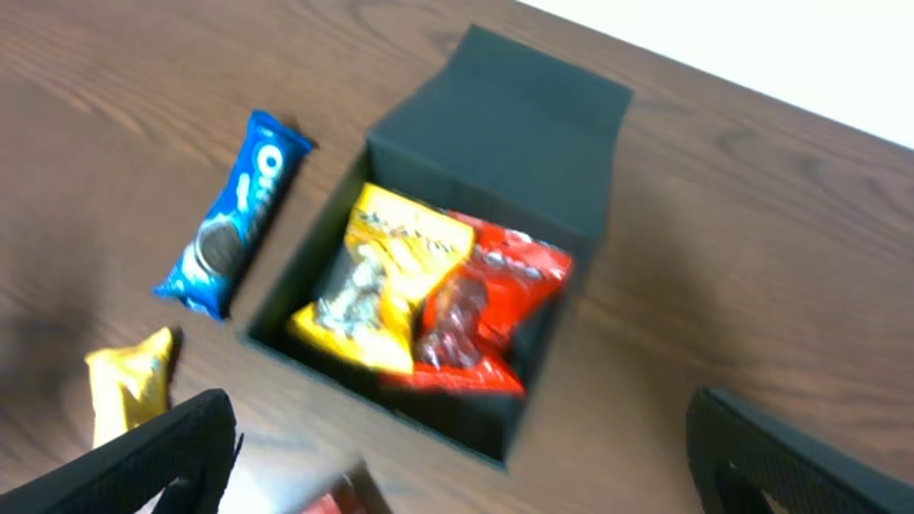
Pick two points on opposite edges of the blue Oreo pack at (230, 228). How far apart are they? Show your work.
Real span ≈ 17.8 cm
Endpoints: (188, 306), (287, 127)
Apparent span = √((287 - 188)² + (306 - 127)²) = 205 px
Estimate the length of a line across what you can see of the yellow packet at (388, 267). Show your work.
Real span ≈ 13.7 cm
Endpoints: (344, 359), (420, 204)
Apparent span = √((420 - 344)² + (359 - 204)²) = 173 px
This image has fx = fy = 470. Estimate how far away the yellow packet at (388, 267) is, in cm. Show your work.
Distance = focal length · real span / apparent span = 470 · 13.7 / 173 = 37.2 cm
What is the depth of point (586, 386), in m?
0.39
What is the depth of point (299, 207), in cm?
43.1
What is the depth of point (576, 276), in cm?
42.9
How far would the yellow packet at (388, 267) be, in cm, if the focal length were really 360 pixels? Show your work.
Distance = focal length · real span / apparent span = 360 · 13.7 / 173 = 28.5 cm
